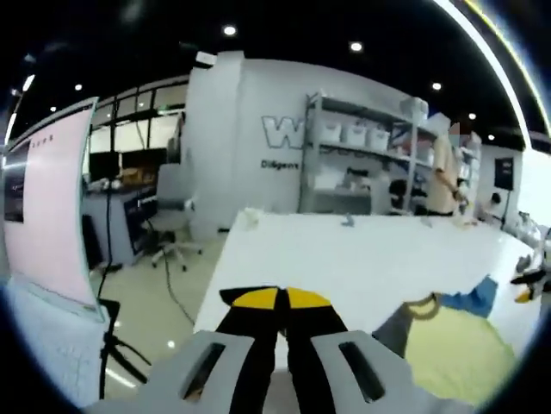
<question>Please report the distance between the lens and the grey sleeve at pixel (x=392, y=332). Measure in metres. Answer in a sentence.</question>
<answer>The grey sleeve at pixel (x=392, y=332) is at a depth of 0.25 m.</answer>
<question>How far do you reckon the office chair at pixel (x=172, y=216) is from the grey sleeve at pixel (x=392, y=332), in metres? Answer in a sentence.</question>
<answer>The office chair at pixel (x=172, y=216) and the grey sleeve at pixel (x=392, y=332) are 1.85 m apart.</answer>
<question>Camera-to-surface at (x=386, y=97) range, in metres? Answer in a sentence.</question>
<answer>The surface at (x=386, y=97) has a depth from the camera of 2.40 m.</answer>
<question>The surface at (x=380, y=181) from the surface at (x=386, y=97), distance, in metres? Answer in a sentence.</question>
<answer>Between the surface at (x=380, y=181) and the surface at (x=386, y=97), the distance is 1.77 m.</answer>
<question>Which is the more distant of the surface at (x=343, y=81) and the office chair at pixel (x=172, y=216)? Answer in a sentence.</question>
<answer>Comparing how far the surface at (x=343, y=81) and the office chair at pixel (x=172, y=216) are from the camera, the farther is the surface at (x=343, y=81).</answer>
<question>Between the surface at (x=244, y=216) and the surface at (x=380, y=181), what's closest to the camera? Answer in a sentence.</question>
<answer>Of the two, the surface at (x=244, y=216) and the surface at (x=380, y=181), the one nearest the camera is the surface at (x=244, y=216).</answer>
